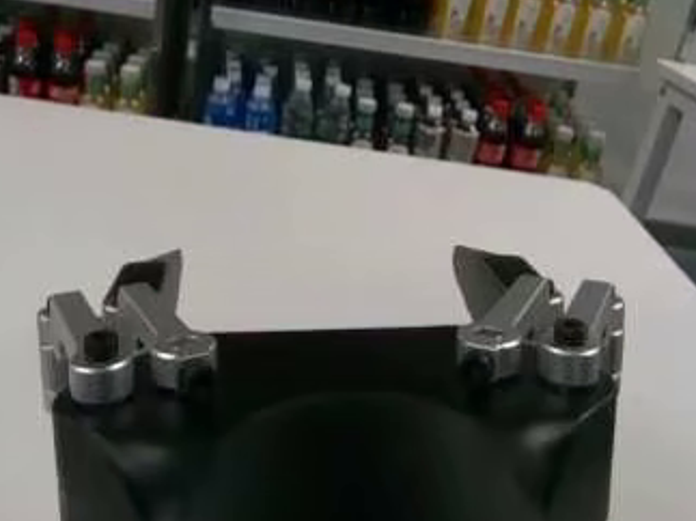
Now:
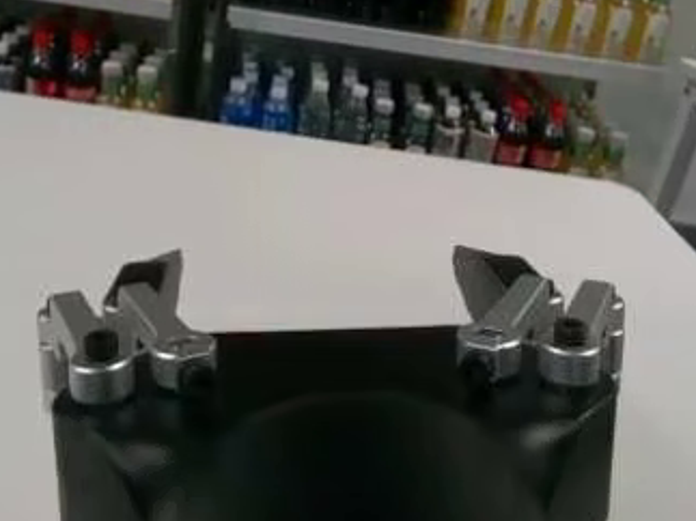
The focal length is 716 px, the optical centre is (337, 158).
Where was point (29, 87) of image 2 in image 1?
[12, 86]
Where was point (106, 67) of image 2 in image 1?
[90, 66]
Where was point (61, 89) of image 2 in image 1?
[44, 88]
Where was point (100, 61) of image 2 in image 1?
[83, 60]
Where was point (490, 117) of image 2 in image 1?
[471, 116]
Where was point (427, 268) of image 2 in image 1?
[404, 265]
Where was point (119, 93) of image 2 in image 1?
[103, 92]
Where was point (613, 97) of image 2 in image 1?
[591, 97]
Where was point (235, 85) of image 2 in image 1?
[219, 84]
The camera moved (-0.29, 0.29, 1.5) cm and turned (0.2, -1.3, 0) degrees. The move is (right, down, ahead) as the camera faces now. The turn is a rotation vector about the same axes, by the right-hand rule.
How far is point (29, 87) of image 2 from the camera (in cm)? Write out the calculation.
Match in image 1: (12, 86)
Lens distortion: small
Without the rotation = (12, 86) rotated by (-0.2, 1.3, 0) degrees = (32, 89)
Parallax in x = 32 - 29 = 3 px, too small to triangulate
Depth by eye ≈ 142.2 cm
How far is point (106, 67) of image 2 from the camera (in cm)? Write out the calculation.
Match in image 1: (90, 66)
Lens distortion: small
Without the rotation = (90, 66) rotated by (-0.2, 1.3, 0) degrees = (108, 69)
Parallax in x = 108 - 106 = 2 px, too small to triangulate
Depth by eye ≈ 141.7 cm
